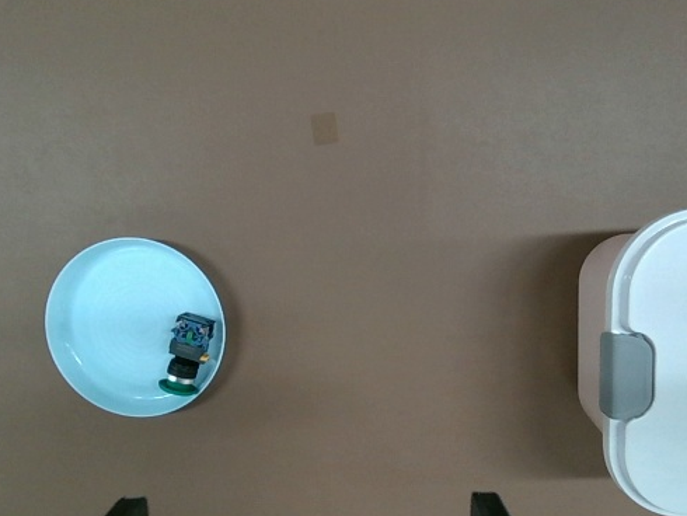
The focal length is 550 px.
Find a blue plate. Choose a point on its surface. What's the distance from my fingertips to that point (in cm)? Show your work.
Where the fingertips would meet: at (313, 504), depth ≈ 16.4 cm
Blue plate: at (105, 334), depth ≈ 56.4 cm
Ahead = object depth − fingertip depth = 56.4 − 16.4 = 40.0 cm
Right of the fingertips ≈ -24.2 cm
Down from the fingertips ≈ -2.6 cm
Straight-line distance = √(ahead² + right² + down²) = √(40.0² + (-24.2)² + (-2.6)²) = 46.8 cm
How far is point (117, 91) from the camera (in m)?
0.532
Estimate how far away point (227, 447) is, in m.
0.582
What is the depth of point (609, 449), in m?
0.414
